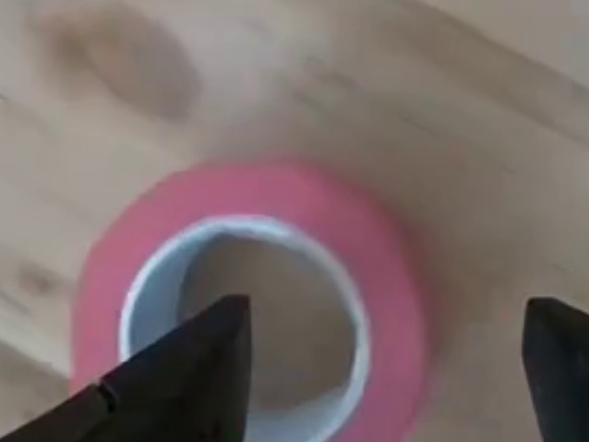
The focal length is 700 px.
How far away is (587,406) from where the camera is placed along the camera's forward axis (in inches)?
3.26

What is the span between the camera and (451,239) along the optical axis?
5.25 inches

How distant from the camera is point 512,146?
130 mm

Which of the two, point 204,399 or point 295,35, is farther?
point 295,35

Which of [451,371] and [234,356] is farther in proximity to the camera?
[451,371]

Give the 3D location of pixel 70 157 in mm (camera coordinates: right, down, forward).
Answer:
(-46, -13, 148)

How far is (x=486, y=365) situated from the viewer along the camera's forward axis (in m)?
0.13

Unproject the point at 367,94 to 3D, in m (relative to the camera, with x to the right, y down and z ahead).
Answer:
(0.014, -0.025, 0.135)

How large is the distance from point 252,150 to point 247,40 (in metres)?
0.02

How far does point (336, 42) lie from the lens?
0.446 feet

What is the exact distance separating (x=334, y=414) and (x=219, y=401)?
0.115 ft

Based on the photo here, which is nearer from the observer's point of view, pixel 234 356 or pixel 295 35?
pixel 234 356

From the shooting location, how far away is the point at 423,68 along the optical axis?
5.23 inches

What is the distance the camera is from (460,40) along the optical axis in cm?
13.1

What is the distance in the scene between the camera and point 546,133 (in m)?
0.13

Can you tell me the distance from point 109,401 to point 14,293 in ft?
0.29

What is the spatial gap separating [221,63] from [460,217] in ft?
0.18
